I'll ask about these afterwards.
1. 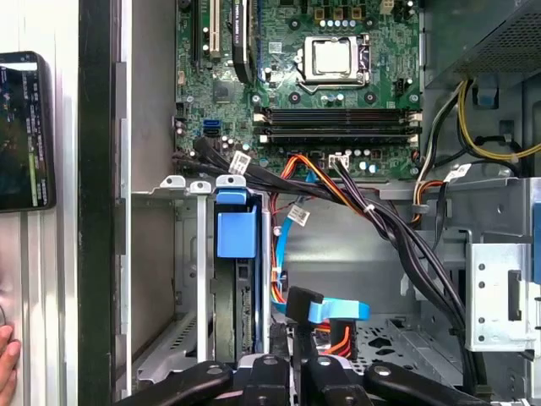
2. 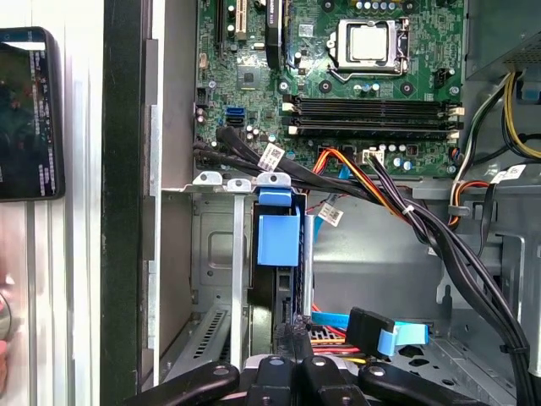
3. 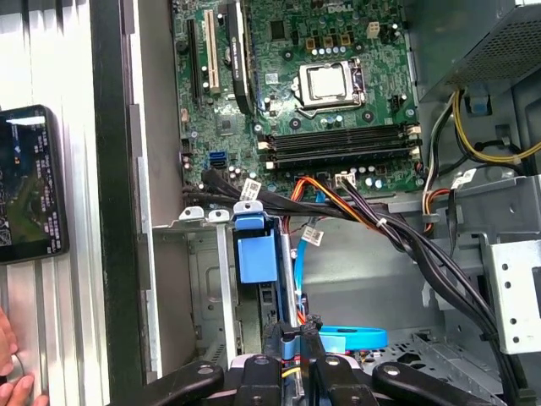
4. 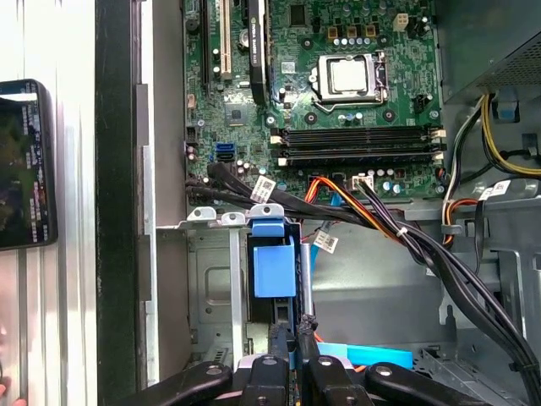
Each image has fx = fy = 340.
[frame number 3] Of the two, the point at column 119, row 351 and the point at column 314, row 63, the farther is the point at column 314, row 63.
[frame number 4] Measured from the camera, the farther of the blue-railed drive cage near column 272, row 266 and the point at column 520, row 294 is the point at column 520, row 294.
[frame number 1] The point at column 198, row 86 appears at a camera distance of 13 in.
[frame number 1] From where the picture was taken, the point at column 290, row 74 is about 13 in away.
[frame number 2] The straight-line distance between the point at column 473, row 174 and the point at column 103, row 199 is 13 in.
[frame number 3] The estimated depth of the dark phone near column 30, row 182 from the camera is 14 in.
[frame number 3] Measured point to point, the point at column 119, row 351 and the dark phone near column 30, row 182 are 11 in apart.
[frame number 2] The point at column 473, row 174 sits 12 in from the camera.
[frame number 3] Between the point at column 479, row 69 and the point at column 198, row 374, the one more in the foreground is the point at column 198, row 374.
